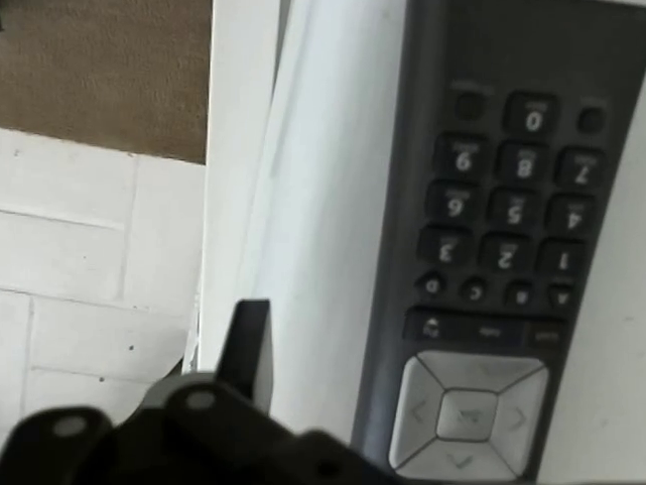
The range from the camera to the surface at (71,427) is 11 cm.
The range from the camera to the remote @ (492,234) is 15 cm.
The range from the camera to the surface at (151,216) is 146 cm.
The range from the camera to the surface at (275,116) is 31 cm.
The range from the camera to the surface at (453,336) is 16 cm.
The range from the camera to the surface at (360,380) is 19 cm.
